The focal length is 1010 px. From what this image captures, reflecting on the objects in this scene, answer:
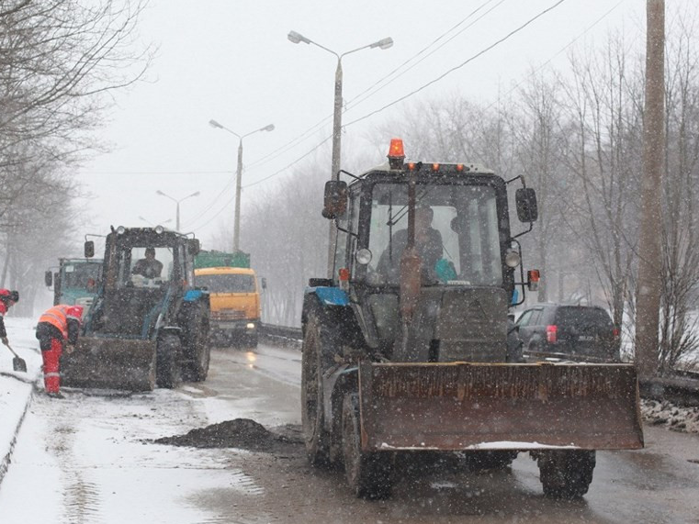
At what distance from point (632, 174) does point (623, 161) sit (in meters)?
1.10

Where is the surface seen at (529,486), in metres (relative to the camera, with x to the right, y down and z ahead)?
(1.47, 1.84, 8.25)

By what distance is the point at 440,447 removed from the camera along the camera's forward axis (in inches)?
277

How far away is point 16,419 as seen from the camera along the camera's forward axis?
11.0 m

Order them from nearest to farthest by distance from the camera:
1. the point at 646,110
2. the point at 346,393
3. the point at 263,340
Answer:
the point at 346,393 < the point at 646,110 < the point at 263,340

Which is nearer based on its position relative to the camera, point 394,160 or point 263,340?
point 394,160

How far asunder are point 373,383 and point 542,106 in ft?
98.0

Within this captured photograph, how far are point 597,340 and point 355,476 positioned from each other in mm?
11474

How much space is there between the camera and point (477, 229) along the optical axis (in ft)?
27.8

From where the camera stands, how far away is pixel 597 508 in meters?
7.33

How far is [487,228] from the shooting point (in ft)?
27.9

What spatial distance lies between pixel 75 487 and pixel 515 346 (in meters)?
3.66

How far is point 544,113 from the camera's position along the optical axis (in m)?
35.3

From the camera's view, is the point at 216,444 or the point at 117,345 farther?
the point at 117,345

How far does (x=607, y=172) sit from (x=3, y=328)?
27.5 metres

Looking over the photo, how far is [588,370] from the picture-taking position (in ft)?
24.2

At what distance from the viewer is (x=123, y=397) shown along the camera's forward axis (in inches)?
591

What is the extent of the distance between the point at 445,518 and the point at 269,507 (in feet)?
4.29

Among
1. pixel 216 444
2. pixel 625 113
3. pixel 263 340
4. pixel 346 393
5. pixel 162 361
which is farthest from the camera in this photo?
pixel 263 340

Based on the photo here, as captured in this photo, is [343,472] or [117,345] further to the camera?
[117,345]

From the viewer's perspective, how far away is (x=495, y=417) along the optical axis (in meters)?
7.24

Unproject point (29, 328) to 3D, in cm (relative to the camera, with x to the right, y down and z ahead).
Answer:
(-1096, 227, 3441)

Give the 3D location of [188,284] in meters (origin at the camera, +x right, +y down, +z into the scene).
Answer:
(-2.84, 0.39, 17.77)
